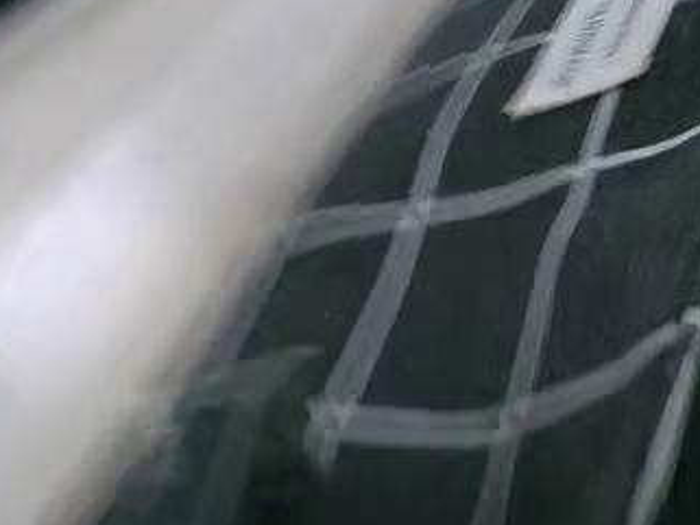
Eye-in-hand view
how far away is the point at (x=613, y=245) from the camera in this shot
The camera is 4.2 in from the point at (x=613, y=245).
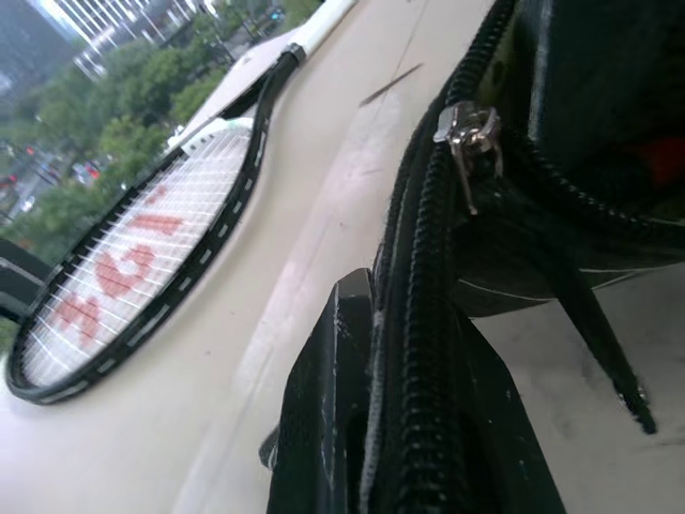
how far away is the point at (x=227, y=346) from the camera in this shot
The camera is 10.0 in from the point at (x=227, y=346).
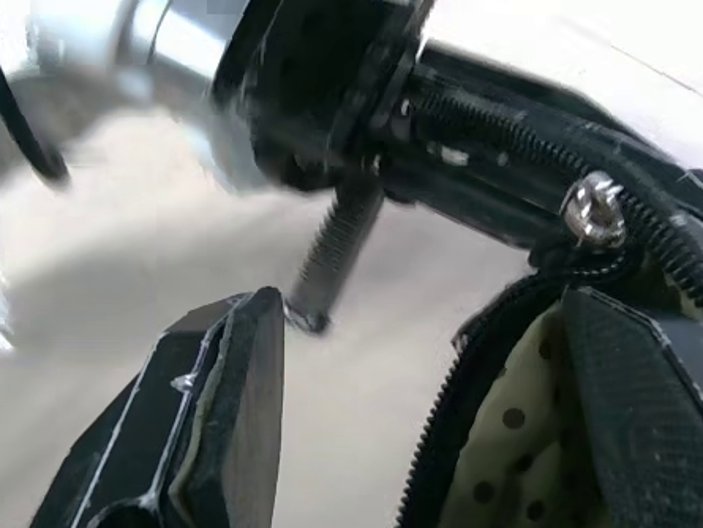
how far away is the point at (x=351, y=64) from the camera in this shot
The camera is 4.5 in from the point at (x=351, y=64).
